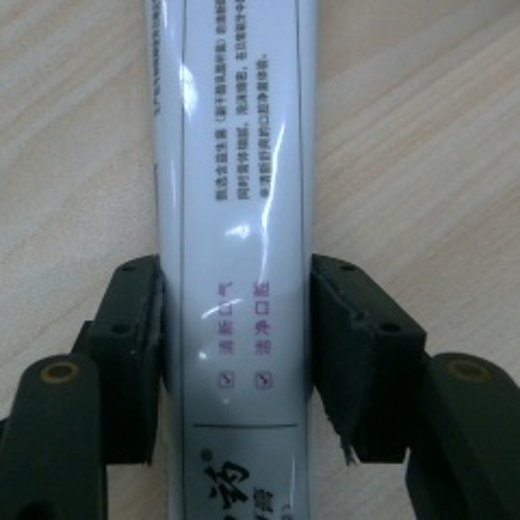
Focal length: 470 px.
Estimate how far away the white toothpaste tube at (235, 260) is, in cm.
8.0
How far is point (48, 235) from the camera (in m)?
0.113
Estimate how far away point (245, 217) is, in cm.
7.9
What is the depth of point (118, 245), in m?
0.113
